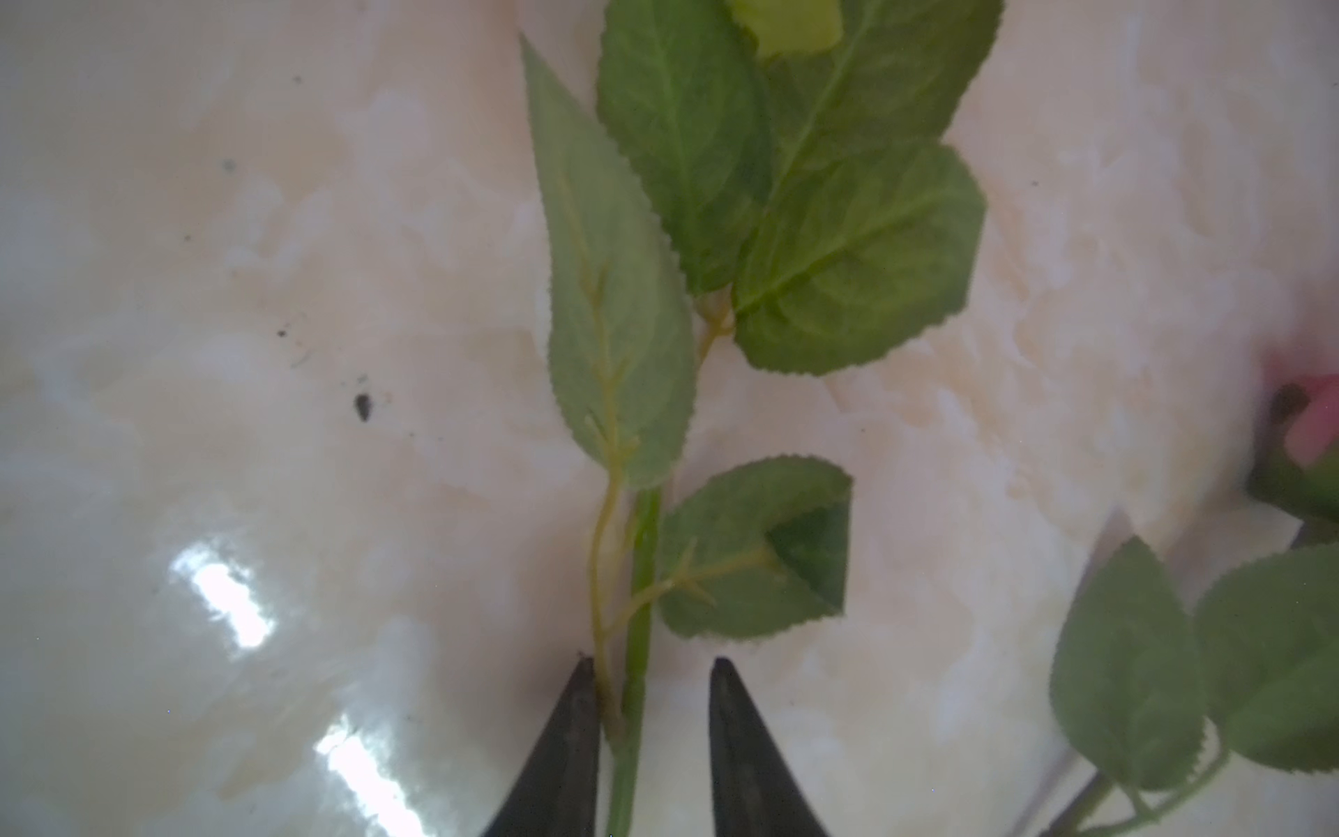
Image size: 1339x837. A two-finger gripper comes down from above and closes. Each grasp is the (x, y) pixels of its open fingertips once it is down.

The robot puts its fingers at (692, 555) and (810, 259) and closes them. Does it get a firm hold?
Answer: No

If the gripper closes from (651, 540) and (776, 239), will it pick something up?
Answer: No

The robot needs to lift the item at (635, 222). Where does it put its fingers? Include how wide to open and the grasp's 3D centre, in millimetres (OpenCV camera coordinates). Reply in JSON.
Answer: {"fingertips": [[476, 276], [706, 264]], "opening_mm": 41, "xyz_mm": [-10, -25, 84]}

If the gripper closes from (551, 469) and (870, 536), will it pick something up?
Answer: No

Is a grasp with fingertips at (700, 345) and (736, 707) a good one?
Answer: No

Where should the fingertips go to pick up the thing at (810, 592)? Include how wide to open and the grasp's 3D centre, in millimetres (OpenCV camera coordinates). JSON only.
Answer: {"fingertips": [[680, 691], [761, 378]], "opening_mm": 59, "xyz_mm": [13, 22, 92]}

